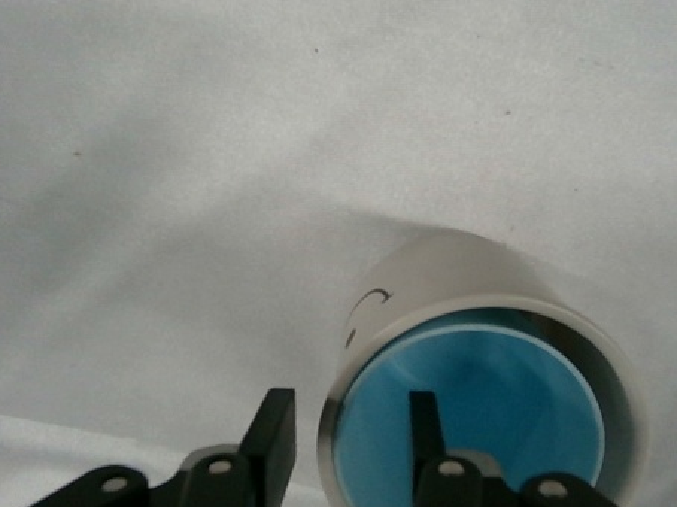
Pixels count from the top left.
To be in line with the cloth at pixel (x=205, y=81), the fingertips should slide 2.3 in to the left.
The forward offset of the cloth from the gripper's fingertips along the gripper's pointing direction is 2.6 in.
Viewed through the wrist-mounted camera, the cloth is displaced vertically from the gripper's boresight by 4.3 in up.
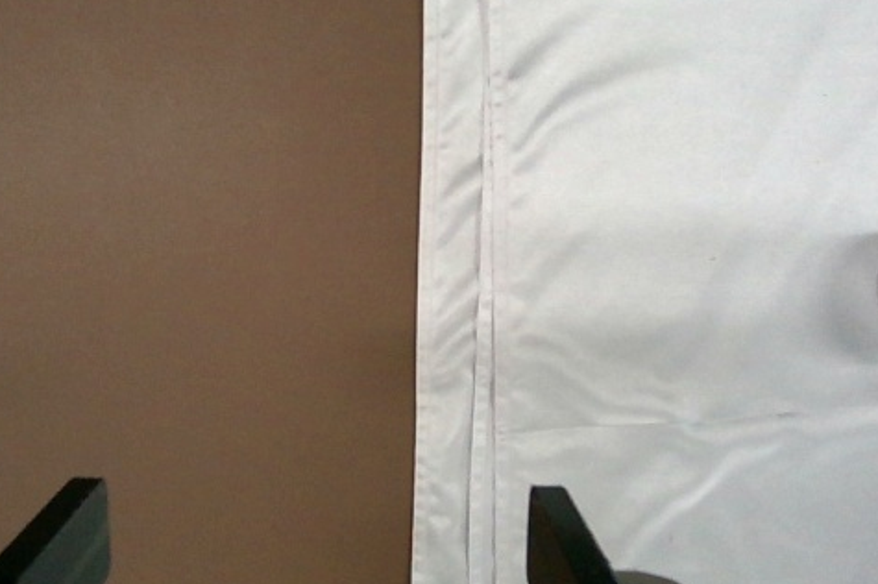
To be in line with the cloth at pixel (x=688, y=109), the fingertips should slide 9.5 in to the right.
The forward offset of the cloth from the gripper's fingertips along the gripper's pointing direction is 14.1 in.
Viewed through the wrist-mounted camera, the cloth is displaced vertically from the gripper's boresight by 5.1 in up.
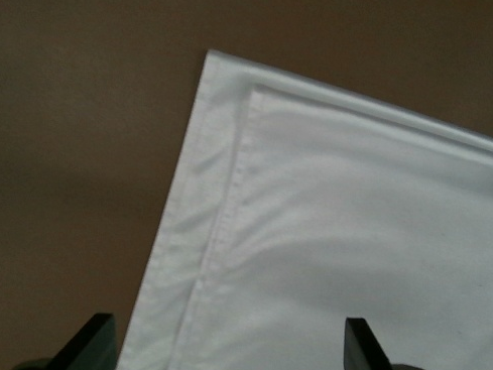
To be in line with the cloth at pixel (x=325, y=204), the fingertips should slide 2.7 in to the right.
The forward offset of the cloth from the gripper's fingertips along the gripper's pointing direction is 6.8 in.
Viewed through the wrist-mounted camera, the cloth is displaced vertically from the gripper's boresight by 1.3 in up.
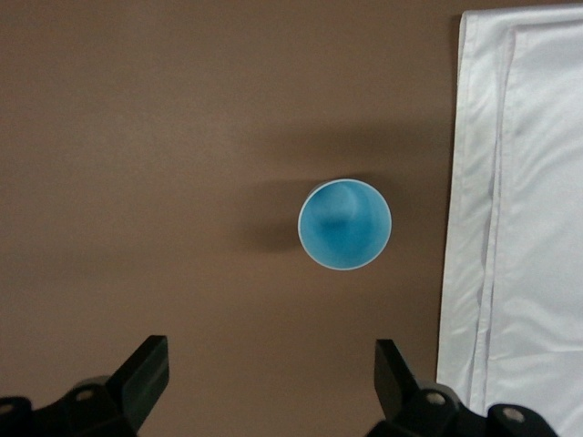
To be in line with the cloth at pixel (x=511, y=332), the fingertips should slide 10.2 in to the right.
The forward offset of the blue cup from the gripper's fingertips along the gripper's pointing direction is 8.3 in.
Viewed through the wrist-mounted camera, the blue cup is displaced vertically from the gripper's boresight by 1.7 in up.
